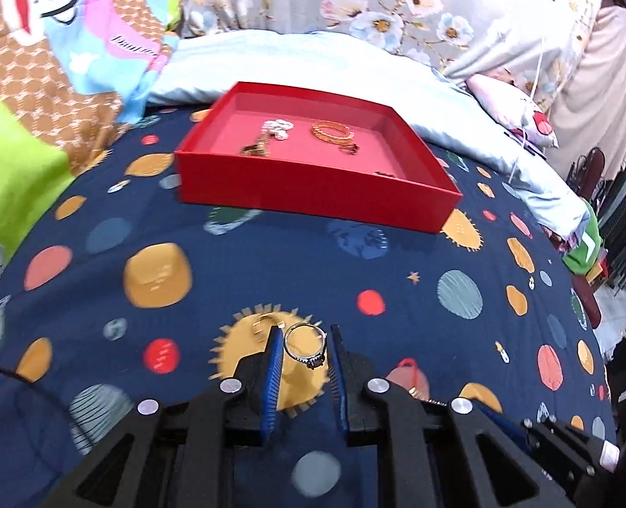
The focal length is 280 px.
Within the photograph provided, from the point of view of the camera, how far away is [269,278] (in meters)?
0.181

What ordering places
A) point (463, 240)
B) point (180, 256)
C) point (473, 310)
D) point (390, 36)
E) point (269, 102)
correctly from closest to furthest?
point (180, 256)
point (473, 310)
point (463, 240)
point (269, 102)
point (390, 36)

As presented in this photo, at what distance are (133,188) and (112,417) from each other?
0.654ft

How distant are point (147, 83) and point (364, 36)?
963 millimetres

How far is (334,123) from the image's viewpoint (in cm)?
36.7

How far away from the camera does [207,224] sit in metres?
0.200

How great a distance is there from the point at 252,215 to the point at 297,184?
0.044 meters

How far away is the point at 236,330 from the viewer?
15.2cm

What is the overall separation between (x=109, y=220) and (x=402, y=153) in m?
0.339

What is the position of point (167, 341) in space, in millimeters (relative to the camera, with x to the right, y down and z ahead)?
(-83, 50, 136)

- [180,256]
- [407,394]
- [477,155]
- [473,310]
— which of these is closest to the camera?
[407,394]

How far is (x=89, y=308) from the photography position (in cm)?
13.2

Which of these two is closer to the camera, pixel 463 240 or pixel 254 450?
pixel 254 450

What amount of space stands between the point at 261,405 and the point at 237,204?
176 millimetres

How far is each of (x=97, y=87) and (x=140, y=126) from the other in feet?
0.337

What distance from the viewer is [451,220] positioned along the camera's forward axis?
0.277 meters

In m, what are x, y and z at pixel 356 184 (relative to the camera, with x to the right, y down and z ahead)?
(0.034, -0.053, 0.206)

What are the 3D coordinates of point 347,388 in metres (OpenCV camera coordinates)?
(0.011, 0.041, 0.077)

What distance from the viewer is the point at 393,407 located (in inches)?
2.59

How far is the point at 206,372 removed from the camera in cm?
13.1

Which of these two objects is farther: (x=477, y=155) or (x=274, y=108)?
(x=477, y=155)

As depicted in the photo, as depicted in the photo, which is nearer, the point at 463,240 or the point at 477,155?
the point at 463,240

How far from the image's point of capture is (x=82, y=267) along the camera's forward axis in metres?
0.148
